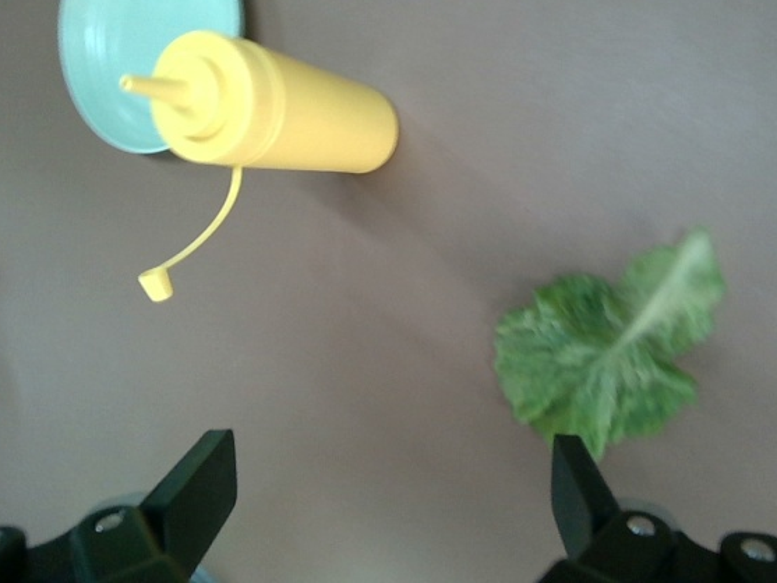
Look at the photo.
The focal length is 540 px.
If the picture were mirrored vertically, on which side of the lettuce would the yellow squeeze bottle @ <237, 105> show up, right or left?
left
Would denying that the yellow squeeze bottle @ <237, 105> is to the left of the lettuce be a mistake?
yes
